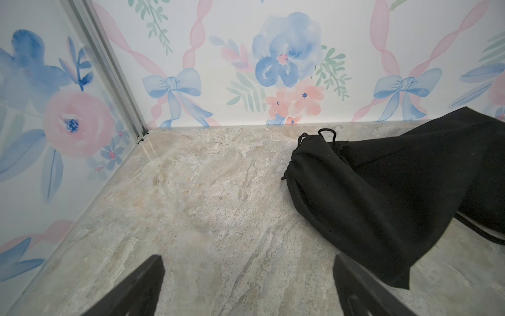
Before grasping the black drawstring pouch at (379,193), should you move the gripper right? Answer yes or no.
Yes
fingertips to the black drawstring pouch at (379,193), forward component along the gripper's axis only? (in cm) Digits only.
10.2
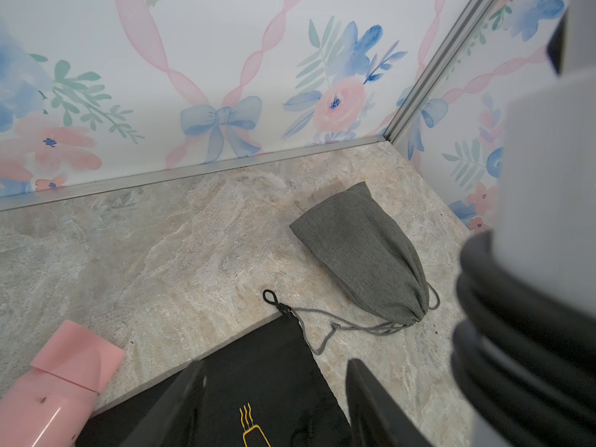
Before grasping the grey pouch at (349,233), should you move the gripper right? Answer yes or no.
Yes
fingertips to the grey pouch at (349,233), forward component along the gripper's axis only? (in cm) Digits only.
27.5
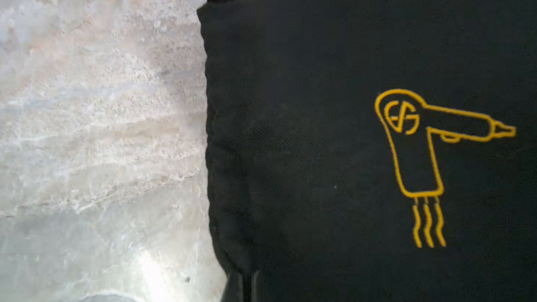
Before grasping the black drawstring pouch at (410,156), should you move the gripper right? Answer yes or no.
Yes
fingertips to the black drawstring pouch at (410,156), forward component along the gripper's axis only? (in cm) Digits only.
4.2
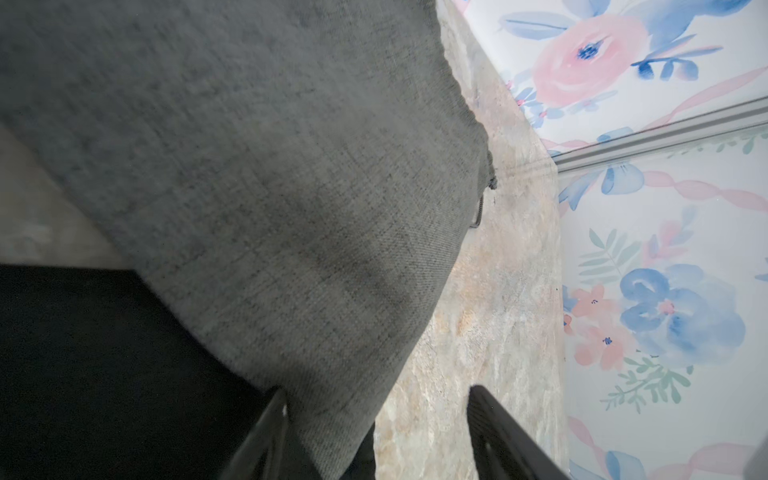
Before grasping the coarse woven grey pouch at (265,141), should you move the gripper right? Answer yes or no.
No
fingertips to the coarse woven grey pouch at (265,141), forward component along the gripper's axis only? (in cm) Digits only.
3.2
